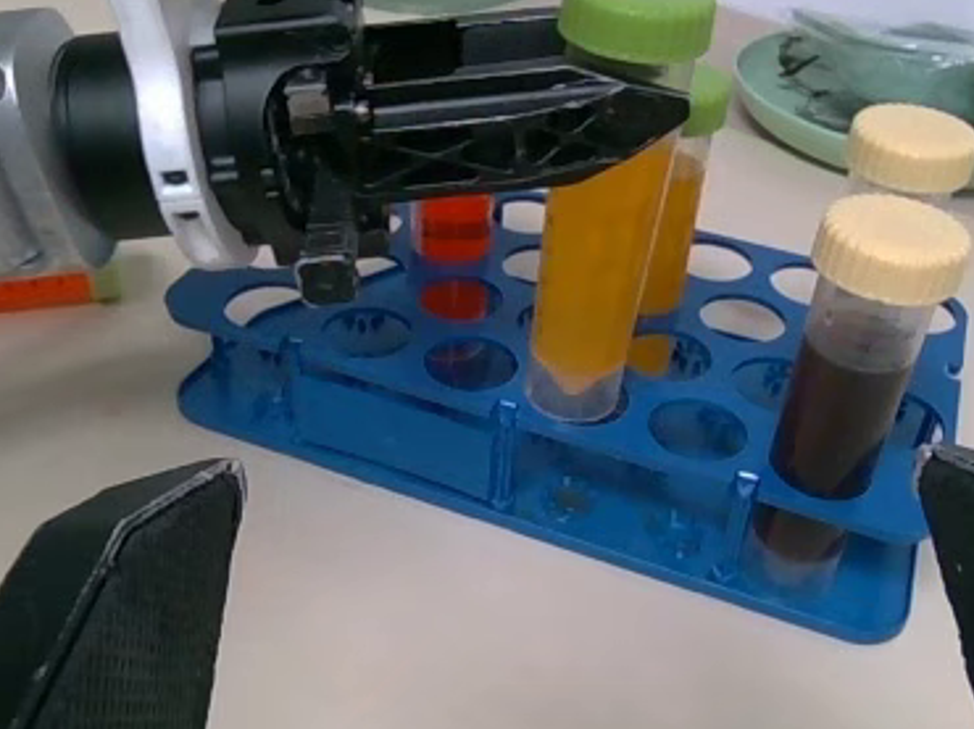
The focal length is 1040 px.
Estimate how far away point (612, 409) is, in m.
0.290
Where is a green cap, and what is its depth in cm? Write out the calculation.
Pixel: (625, 14)
Edge pixels: (565, 2), (713, 27)
Apparent size = sqrt((713 - 565)^2 + (27 - 2)^2) = 150 px
True size: about 3.2 cm
Depth = focal length * true size / apparent size = 1040 * 3.2 / 150 = 22.2 cm
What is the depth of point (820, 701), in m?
0.275
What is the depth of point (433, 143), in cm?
21.8
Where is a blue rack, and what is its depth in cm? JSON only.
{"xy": [390, 396], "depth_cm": 30.5}
